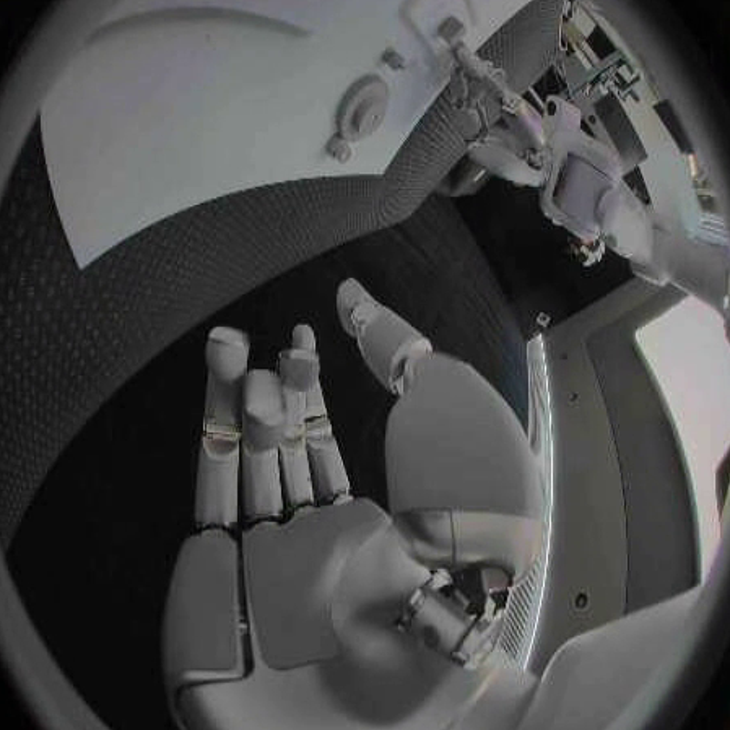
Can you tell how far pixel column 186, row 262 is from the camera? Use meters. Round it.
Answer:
0.15 m
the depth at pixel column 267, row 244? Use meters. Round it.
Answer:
0.24 m
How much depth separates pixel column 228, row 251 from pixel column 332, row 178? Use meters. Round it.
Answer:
0.05 m
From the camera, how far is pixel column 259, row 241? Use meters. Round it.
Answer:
0.22 m
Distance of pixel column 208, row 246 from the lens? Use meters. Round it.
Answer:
0.16 m
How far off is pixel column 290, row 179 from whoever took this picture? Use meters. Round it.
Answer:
0.18 m
